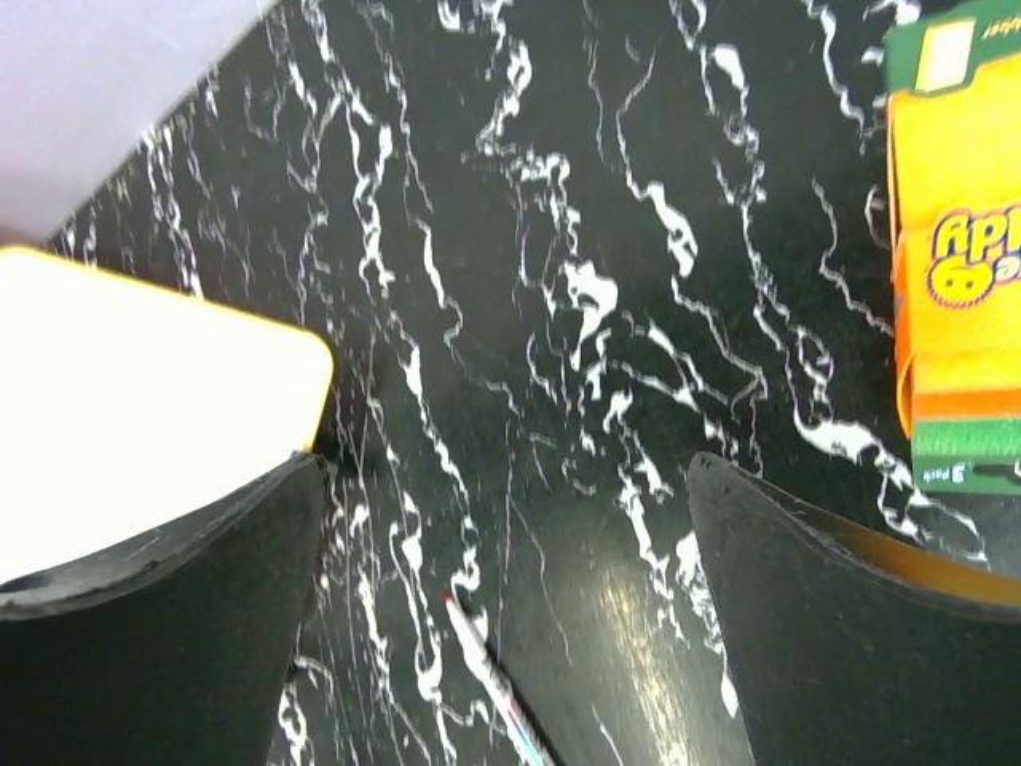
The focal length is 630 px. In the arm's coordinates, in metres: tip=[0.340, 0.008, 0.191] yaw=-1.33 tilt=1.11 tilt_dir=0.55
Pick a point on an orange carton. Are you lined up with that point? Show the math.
Orange carton: at (957, 270)
Going straight down, the gripper lands at: (708, 476)
Gap right in the image ≈ 0.101 m
Gap up in the image ≈ 0.063 m
Image right, in the arm's axes = (cos(yaw), sin(yaw)) = (cos(-1.33), sin(-1.33)) = (0.238, -0.971)
Image up, in the arm's axes = (-sin(yaw), cos(yaw)) = (0.971, 0.238)
Move = gap right * image right + gap up * image up = 0.101 * (0.238, -0.971) + 0.063 * (0.971, 0.238) = (0.085, -0.083) m
Goal = tip + move = (0.340, 0.008) + (0.085, -0.083) = (0.425, -0.075) m
Distance to move = sqrt(0.085^2 + (-0.083)^2) = 0.119 m
Lined up (within 0.02 m)? 0.119 >= 0.02, so no
